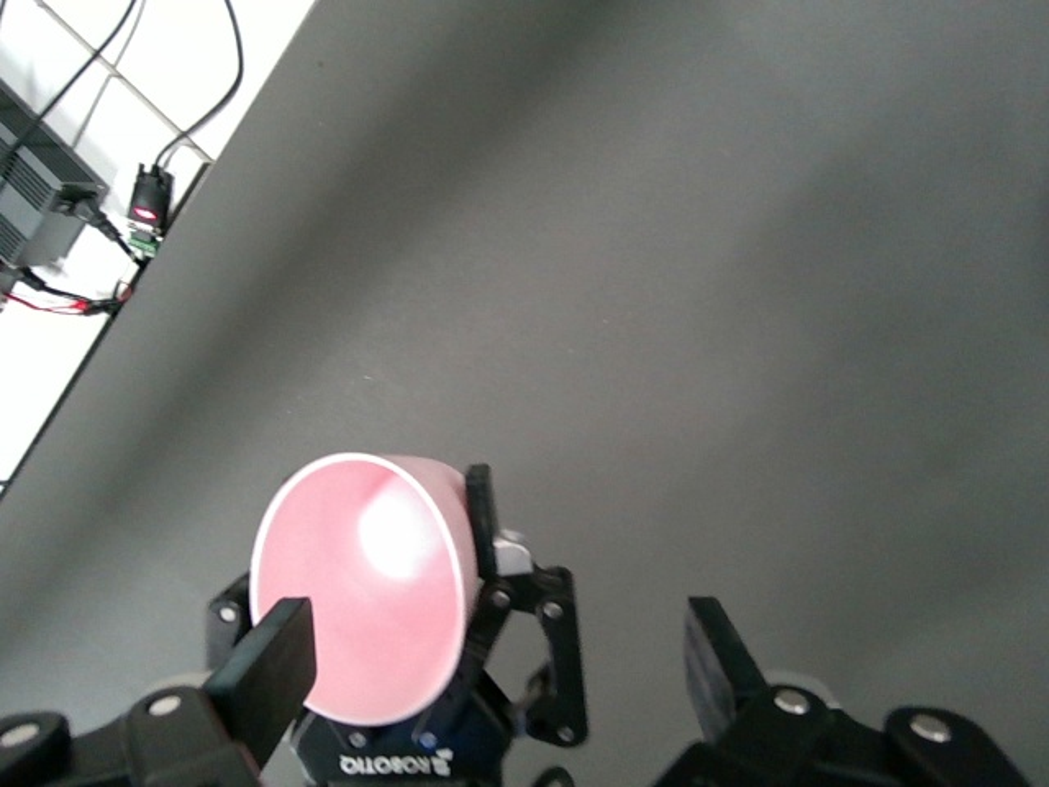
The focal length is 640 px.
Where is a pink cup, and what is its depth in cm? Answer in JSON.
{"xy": [363, 533], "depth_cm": 24.2}
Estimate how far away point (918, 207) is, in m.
0.50
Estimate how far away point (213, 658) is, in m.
0.21
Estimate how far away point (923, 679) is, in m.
0.63
